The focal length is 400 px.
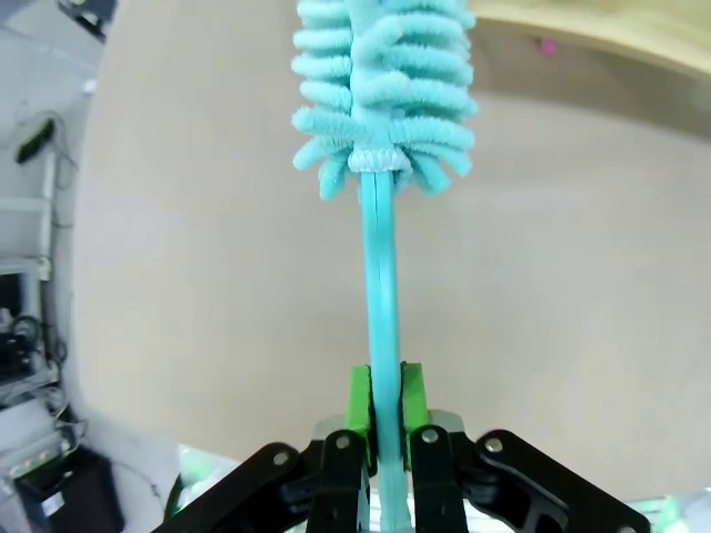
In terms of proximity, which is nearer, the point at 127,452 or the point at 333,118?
the point at 333,118

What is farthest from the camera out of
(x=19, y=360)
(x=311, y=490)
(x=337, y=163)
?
(x=19, y=360)

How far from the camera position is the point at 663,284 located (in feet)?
1.048

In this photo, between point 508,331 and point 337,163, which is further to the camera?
point 508,331

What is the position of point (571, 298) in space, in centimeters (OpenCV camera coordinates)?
(19.6, 2.3, 33.9)

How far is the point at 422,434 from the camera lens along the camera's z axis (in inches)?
4.21

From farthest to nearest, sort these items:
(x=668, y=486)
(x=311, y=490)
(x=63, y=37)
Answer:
(x=63, y=37), (x=668, y=486), (x=311, y=490)

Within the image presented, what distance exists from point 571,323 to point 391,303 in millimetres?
290

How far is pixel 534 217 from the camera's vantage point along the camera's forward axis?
13.36 inches

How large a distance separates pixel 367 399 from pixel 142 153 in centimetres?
41.8

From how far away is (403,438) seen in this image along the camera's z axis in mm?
125

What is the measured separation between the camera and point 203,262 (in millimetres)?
400

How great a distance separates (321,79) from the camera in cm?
12.4

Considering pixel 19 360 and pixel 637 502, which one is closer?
pixel 637 502

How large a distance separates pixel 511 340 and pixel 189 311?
329 millimetres

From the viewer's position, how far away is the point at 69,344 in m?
1.516

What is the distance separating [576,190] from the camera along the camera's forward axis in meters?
0.330

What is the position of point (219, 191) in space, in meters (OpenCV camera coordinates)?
(-0.144, -0.084, 0.390)

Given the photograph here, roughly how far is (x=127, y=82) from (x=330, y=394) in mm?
442

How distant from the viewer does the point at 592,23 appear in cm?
17.3

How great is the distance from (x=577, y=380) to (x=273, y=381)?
30.3 cm

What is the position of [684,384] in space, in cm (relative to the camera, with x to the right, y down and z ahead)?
(34.8, 11.9, 32.0)

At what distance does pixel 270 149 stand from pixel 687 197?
0.426m
